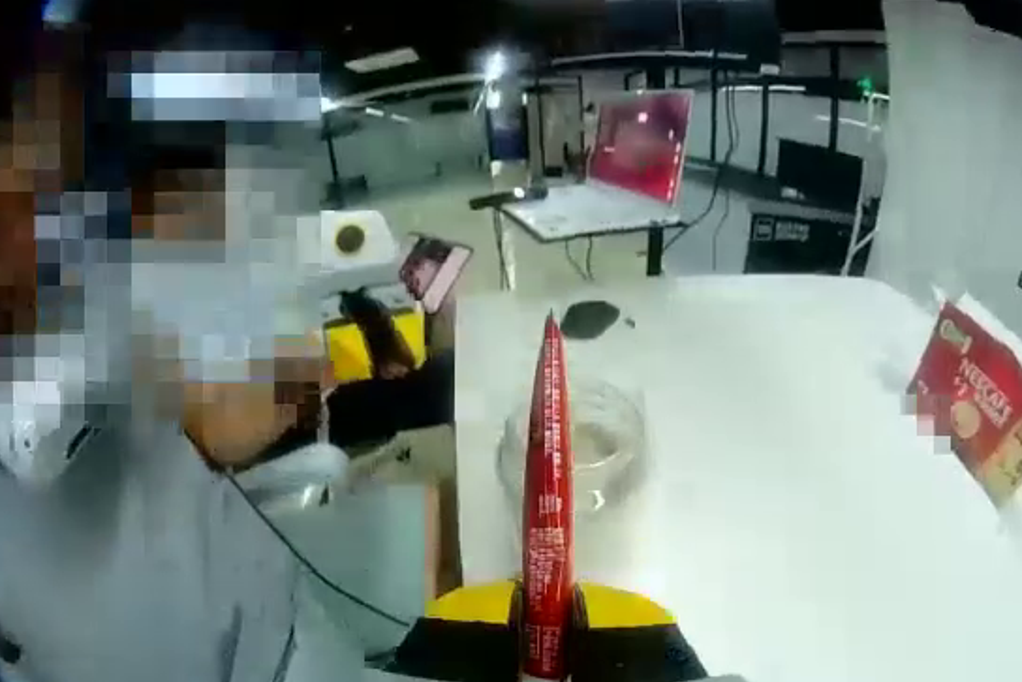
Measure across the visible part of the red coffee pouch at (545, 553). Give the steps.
True size ≈ 1.3 cm
Edge pixels: (523, 553), (572, 554)
Size in the image = √((572 - 523)² + (554 - 553)²) = 49 px
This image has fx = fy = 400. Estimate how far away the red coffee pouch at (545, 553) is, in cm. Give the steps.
Distance = focal length · true size / size in the image = 400 · 1.3 / 49 = 10.6 cm
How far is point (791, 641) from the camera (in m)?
0.215
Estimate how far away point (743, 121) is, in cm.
323.4
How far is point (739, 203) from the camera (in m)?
1.886
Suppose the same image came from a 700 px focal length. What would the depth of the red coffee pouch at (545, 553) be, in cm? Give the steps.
Distance = focal length · true size / size in the image = 700 · 1.3 / 49 = 18.6 cm
